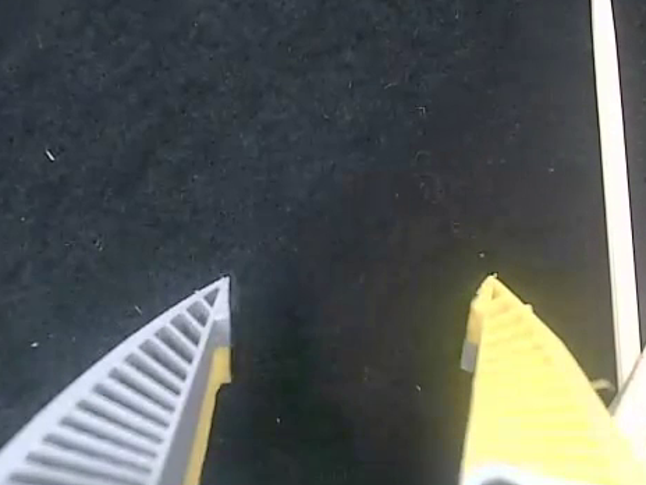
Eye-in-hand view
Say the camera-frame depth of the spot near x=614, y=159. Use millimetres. 177
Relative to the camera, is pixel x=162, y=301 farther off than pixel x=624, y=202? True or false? false
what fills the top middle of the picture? it's a dark, fuzzy-looking surface with little bits of lint on it.
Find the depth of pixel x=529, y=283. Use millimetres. 167
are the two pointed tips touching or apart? they're apart, with a wide gap between them.
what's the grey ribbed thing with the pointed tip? a gripper finger
